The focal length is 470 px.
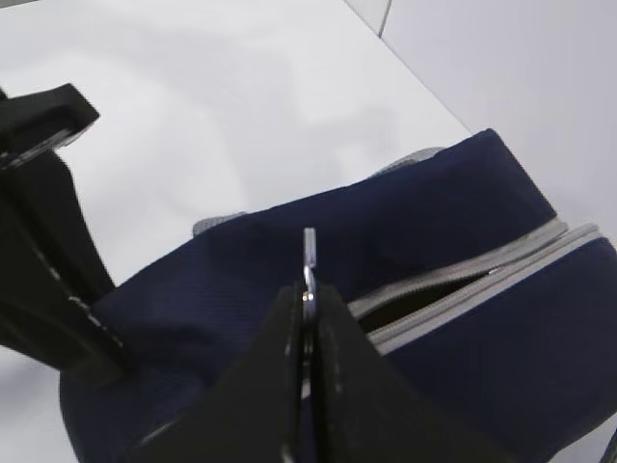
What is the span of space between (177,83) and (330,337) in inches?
19.46

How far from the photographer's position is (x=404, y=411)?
6.7 cm

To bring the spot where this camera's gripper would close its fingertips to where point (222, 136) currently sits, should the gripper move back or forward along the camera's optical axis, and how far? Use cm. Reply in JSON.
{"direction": "forward", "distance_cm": 37.0}

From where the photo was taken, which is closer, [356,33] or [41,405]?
[41,405]

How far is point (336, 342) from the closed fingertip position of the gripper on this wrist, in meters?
0.034

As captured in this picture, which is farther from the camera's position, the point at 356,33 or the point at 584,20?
the point at 356,33

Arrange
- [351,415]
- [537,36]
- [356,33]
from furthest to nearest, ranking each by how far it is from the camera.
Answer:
[356,33]
[537,36]
[351,415]

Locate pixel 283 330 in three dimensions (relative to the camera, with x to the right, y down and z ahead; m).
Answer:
(-0.005, 0.022, 0.091)

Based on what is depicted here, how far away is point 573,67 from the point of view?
1.417ft

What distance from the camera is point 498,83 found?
507 millimetres

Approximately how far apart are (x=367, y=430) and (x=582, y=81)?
1.515 ft

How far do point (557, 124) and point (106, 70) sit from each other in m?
0.478

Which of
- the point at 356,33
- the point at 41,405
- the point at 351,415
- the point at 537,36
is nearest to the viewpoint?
the point at 351,415

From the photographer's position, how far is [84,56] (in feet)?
1.759

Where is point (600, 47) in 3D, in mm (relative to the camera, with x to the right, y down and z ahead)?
(245, -141, 404)

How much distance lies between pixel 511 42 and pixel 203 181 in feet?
1.094

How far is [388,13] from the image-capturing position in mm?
603

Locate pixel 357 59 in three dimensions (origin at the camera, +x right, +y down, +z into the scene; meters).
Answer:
(0.057, -0.191, 0.586)

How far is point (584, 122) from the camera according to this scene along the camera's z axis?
44.4 cm

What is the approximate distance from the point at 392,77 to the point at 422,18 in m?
0.073

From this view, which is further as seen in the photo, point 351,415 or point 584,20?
point 584,20

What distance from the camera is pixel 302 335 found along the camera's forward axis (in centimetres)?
9.5

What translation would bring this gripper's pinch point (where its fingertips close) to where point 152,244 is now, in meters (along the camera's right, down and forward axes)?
(-0.135, 0.001, 0.287)

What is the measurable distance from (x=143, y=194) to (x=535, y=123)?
39.5 centimetres

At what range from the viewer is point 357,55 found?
0.590 m

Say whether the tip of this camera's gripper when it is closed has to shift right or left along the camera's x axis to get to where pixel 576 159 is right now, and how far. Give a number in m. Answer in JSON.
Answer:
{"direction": "right", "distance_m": 0.261}

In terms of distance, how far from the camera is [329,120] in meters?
0.523
